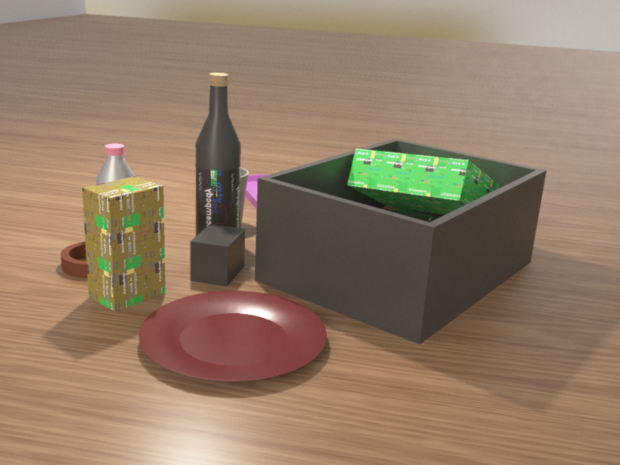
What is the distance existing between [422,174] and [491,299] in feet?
0.747

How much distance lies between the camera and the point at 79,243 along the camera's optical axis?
1189mm

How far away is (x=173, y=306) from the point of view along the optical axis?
3.337 feet

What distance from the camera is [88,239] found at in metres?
1.020

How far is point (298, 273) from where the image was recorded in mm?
1084

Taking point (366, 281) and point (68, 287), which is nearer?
point (366, 281)

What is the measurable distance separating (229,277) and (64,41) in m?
3.326

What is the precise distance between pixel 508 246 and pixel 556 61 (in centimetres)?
356.1

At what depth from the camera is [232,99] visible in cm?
261.2

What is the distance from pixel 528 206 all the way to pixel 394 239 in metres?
0.344

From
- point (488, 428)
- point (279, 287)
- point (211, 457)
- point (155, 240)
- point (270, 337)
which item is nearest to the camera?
point (211, 457)

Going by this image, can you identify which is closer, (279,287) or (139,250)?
(139,250)

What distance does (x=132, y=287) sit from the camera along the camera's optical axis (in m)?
1.034

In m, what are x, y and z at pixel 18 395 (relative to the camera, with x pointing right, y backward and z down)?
(-0.332, -0.818, 0.186)

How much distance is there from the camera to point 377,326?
101.6 cm

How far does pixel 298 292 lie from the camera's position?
3.587ft

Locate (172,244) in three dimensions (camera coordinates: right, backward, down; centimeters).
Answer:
(-24.3, -127.1, 2.1)
